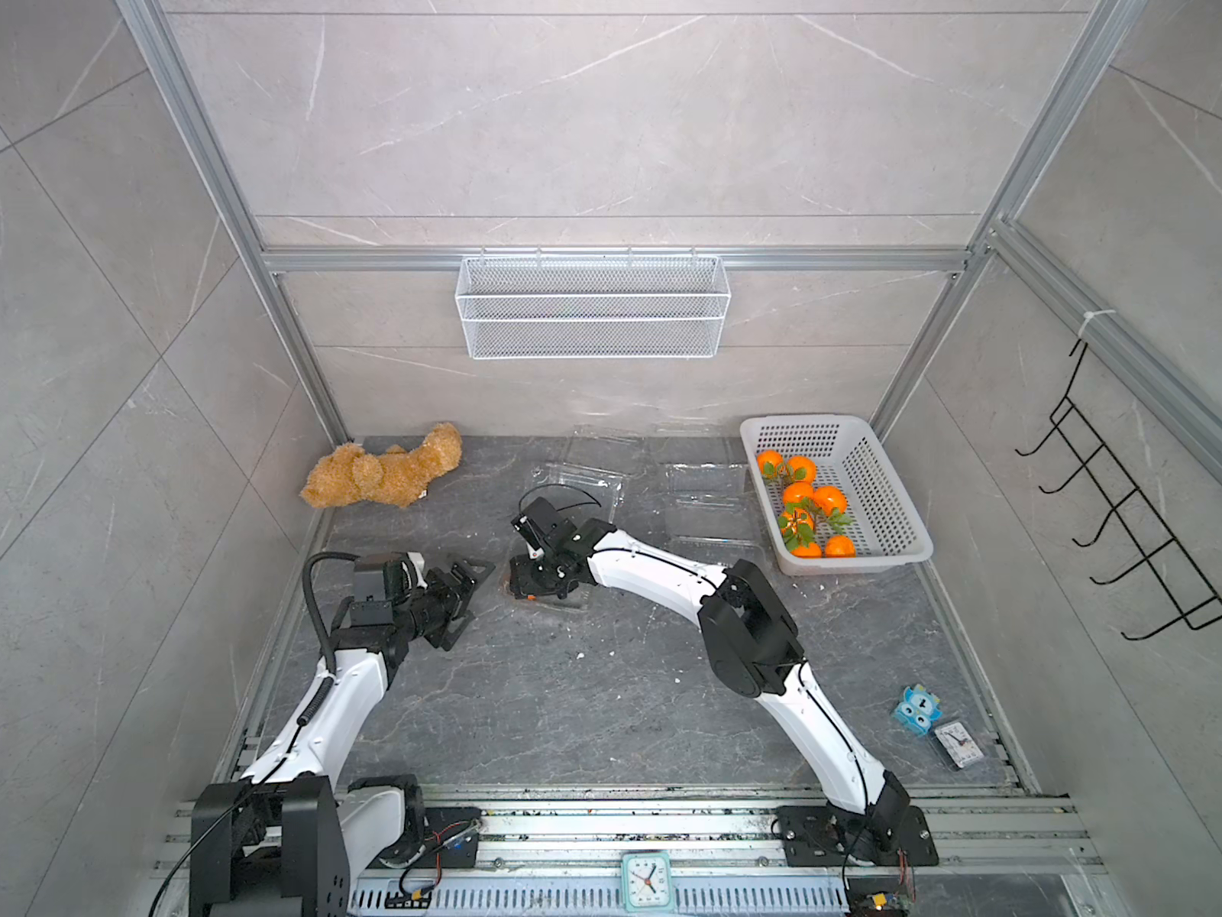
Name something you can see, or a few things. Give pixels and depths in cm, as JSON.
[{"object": "orange in far container", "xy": [836, 545], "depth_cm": 98.4}, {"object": "brown teddy bear", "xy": [352, 472], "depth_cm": 98.8}, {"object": "small white square clock", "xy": [948, 733], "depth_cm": 81.9}, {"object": "white plastic basket", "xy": [830, 497], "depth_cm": 104.8}]
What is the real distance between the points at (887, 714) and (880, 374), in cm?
66.1
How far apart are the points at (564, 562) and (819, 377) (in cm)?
73.7
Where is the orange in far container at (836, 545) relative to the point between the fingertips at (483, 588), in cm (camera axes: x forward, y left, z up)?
12.3, -60.2, 5.3
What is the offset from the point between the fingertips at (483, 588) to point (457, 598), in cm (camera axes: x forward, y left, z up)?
-11.1, 1.5, 0.7
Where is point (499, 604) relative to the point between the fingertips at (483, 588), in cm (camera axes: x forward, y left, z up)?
11.4, -0.8, -4.8
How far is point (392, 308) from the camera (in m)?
1.021
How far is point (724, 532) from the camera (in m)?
1.080
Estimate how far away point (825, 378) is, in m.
1.152
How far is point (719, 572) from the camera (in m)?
0.624
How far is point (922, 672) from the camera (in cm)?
90.2
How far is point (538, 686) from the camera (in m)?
0.887
